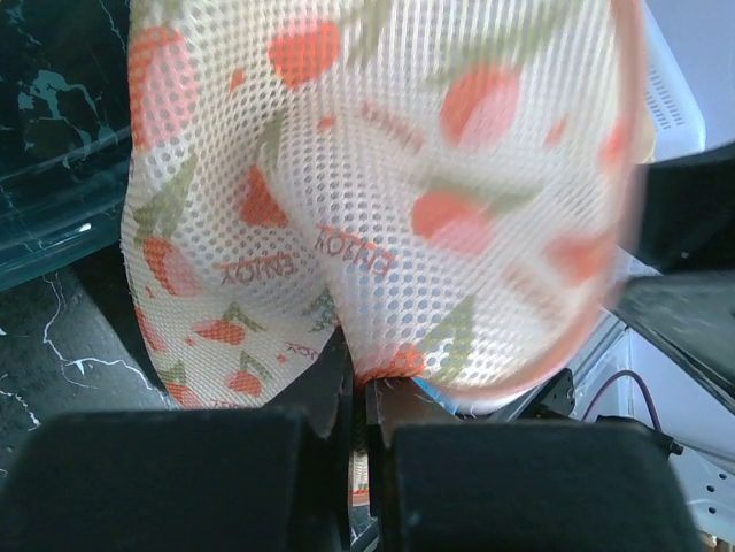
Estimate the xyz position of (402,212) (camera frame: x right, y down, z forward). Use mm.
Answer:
(8, -17, 110)

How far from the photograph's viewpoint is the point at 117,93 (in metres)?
0.232

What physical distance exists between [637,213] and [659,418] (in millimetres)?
737

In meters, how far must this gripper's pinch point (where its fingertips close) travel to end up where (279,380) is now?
0.034

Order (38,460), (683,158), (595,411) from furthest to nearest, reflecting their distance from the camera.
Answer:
(595,411) → (683,158) → (38,460)

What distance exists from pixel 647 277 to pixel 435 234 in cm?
7.7

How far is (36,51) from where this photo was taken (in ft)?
0.684

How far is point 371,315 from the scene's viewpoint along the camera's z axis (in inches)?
3.99

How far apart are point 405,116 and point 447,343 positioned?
0.065m

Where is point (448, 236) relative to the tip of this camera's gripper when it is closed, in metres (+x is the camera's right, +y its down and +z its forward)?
(0.022, -0.030, -0.036)

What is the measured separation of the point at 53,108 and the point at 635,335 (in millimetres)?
823

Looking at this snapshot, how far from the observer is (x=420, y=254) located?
0.107m

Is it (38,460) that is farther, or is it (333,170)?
(333,170)

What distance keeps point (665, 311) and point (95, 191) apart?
0.259m

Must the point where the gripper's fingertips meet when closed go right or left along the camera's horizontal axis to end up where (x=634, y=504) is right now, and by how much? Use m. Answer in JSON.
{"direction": "right", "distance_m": 0.020}

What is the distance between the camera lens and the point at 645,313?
143mm

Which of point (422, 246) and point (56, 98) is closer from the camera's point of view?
point (422, 246)

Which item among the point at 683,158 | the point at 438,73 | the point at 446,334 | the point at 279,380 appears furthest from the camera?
the point at 683,158

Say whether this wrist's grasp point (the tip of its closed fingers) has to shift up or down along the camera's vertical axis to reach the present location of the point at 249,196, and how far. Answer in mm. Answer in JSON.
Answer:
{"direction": "up", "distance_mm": 45}

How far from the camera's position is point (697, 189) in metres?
0.206

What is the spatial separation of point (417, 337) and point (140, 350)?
210mm

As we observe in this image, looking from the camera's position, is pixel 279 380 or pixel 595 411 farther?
pixel 595 411

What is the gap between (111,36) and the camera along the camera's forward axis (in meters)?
0.227

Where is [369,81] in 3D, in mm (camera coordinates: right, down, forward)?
(0, -56, 127)

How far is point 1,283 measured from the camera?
0.149 metres

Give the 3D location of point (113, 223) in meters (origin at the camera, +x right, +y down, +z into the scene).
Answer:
(-0.096, -0.021, 0.167)

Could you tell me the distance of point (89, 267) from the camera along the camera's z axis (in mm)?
233
